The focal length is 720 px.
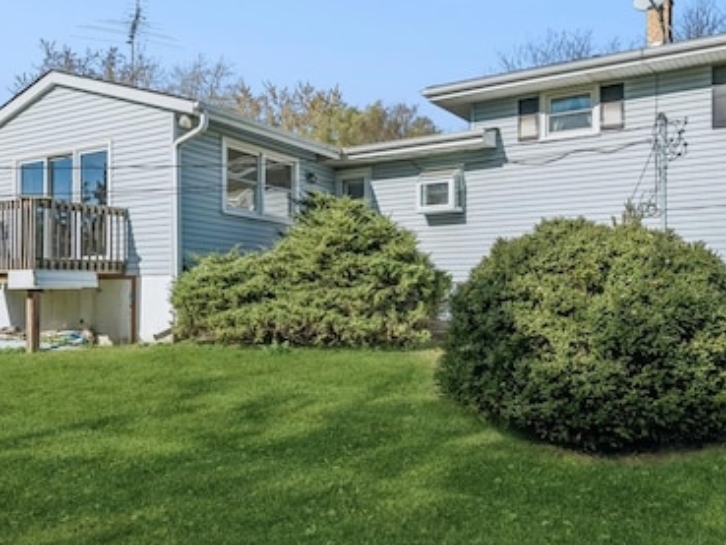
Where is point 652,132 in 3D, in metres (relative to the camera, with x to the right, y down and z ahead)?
(4.66, -2.25, 11.13)

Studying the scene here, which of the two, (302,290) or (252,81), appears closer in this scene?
(302,290)

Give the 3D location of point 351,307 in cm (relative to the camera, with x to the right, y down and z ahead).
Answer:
(-15, 51, 1042)

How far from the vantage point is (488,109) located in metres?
13.0

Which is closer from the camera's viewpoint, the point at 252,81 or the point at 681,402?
the point at 681,402

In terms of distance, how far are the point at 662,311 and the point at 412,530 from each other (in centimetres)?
240

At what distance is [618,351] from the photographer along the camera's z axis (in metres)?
4.87

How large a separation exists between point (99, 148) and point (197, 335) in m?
4.23

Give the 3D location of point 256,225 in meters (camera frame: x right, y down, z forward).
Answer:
(-1.97, -0.90, 13.75)

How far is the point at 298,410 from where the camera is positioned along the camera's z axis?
21.7ft

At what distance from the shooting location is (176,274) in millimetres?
12105

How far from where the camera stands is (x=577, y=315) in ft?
16.8

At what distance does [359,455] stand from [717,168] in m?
8.12

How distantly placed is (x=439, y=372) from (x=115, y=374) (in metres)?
4.26

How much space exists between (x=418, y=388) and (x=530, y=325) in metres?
2.28

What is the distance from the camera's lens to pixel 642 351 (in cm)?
483

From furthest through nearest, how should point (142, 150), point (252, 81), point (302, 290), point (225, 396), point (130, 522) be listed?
point (252, 81) > point (142, 150) > point (302, 290) > point (225, 396) > point (130, 522)

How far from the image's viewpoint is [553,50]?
85.0 feet

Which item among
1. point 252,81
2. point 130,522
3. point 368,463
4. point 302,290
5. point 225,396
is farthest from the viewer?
point 252,81

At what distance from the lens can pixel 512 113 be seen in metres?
12.7

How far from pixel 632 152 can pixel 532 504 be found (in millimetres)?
8655

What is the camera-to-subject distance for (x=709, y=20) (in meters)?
23.5

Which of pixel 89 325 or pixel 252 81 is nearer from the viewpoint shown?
pixel 89 325
